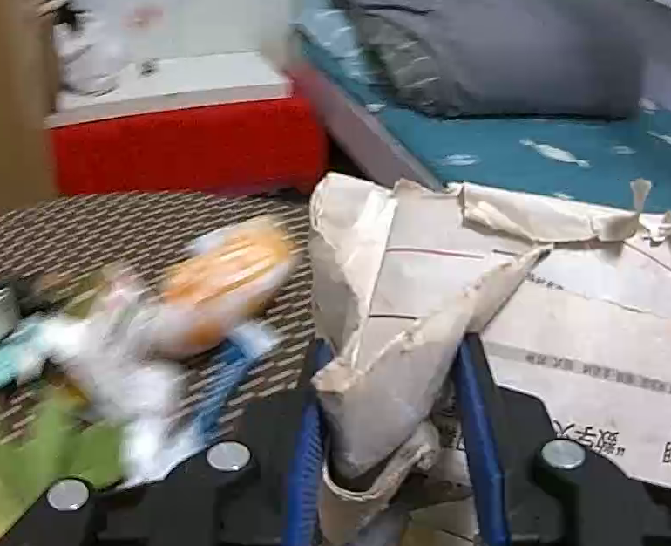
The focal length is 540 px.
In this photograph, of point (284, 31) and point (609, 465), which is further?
point (284, 31)

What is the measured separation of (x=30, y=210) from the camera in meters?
0.374

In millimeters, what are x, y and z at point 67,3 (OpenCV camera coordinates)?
(-746, -696, 1179)

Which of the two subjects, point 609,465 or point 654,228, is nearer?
point 609,465

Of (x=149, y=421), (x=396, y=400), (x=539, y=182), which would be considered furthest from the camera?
(x=539, y=182)

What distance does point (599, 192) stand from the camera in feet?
3.561

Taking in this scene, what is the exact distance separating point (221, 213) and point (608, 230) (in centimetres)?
31.2

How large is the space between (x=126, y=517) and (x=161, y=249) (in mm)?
305

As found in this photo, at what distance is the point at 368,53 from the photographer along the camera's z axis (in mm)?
1376

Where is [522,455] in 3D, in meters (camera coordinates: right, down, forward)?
(0.030, 0.031, 0.082)

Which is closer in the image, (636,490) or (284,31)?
(636,490)

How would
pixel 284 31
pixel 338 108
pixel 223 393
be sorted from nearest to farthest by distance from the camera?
pixel 223 393
pixel 338 108
pixel 284 31

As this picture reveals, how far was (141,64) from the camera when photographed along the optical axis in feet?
4.838

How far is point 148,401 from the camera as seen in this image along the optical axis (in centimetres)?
24.3

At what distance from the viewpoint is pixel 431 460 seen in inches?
4.54

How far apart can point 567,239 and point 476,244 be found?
0.028 metres

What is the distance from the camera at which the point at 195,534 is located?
0.221 ft

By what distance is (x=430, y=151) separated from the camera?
44.74 inches

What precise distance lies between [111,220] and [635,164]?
1310mm

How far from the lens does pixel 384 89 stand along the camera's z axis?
1.338m

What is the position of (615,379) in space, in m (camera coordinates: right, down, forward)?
(0.070, 0.029, 0.120)

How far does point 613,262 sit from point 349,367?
0.259 ft

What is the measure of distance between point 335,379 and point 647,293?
3.51 inches
